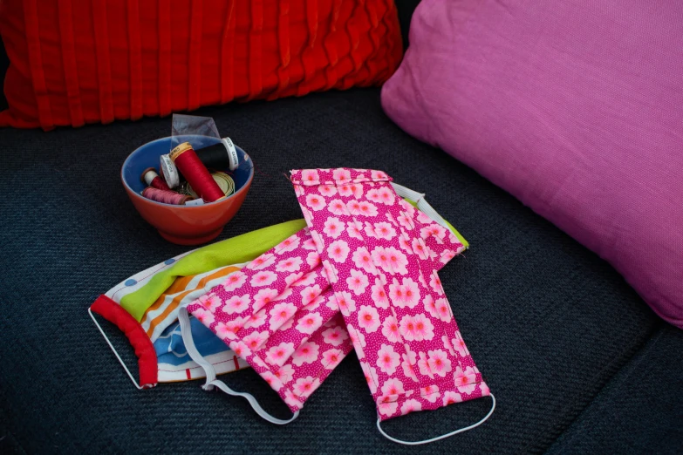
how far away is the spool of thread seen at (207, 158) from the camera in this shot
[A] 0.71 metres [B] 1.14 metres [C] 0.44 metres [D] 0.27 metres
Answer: [A]
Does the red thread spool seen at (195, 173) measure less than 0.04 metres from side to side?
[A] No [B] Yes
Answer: [B]
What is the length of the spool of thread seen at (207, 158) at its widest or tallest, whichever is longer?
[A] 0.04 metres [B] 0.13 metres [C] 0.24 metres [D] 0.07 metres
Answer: [D]
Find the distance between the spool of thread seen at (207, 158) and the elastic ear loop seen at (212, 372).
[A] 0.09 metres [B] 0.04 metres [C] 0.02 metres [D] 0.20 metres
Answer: [D]
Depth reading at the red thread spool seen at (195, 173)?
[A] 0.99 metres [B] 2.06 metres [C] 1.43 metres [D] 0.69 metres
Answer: [D]
